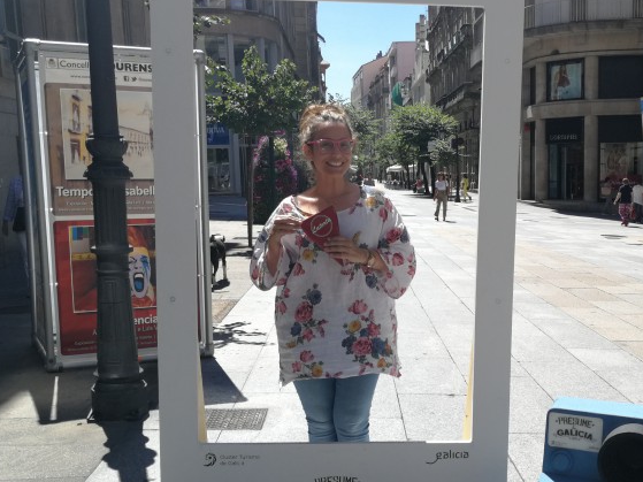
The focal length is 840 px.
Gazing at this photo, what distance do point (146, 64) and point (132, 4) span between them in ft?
57.3

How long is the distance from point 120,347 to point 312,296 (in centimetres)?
257

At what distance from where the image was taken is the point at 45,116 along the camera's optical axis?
21.7 ft

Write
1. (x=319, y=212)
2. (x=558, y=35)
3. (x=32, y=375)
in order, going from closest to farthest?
(x=319, y=212) < (x=32, y=375) < (x=558, y=35)

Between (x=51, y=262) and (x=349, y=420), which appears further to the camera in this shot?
(x=51, y=262)

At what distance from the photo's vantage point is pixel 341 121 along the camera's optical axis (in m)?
3.37

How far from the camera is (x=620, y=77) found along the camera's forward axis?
37.0 metres

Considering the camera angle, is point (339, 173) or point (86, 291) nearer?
point (339, 173)

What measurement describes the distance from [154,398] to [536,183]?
36.7 m

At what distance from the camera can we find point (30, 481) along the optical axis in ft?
14.4

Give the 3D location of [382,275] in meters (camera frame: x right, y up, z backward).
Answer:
(0.24, -0.14, -3.29)

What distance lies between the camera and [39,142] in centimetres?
661

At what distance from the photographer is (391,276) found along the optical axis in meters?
3.28

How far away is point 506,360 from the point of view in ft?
10.8

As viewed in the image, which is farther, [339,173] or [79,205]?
[79,205]

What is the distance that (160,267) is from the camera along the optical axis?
332cm

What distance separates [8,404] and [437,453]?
143 inches

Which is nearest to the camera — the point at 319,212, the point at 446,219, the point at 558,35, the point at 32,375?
the point at 319,212

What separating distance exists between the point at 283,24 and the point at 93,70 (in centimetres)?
5197

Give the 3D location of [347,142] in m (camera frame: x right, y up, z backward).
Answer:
(0.11, 0.39, -3.35)

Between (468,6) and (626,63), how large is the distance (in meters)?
36.8

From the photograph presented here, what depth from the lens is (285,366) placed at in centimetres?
334

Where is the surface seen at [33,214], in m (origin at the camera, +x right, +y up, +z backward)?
(-2.27, 0.20, -6.91)
